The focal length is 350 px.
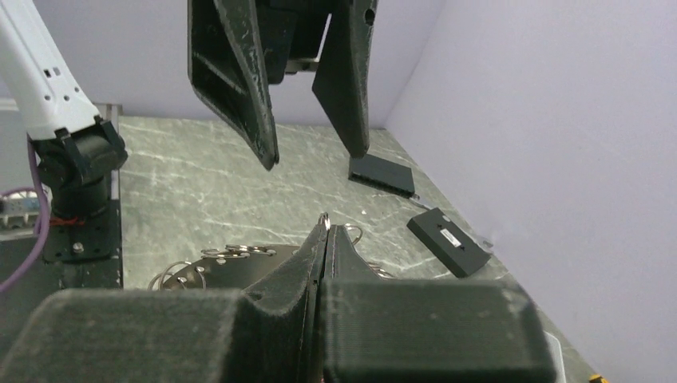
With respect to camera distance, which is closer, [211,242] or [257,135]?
[257,135]

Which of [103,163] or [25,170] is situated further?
[25,170]

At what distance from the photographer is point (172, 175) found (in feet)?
2.050

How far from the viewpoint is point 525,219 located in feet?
2.366

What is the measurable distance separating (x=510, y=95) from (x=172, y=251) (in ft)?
2.348

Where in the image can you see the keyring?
[239,257]

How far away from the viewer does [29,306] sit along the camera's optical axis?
1.290 ft

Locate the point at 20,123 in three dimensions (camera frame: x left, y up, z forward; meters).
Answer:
(0.564, 0.116, 0.596)

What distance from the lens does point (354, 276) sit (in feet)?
0.286

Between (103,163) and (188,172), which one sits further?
(188,172)

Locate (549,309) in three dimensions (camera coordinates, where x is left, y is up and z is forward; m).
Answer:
(-0.409, -0.239, 0.685)

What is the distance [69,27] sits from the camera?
1.935 ft

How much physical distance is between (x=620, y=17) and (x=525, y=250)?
0.447m

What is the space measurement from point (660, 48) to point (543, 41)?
0.624 feet

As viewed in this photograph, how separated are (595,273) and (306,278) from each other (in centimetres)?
71.1

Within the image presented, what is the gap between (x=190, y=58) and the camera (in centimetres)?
19.1

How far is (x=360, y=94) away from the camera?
19.7 cm

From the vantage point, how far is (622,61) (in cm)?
57.1
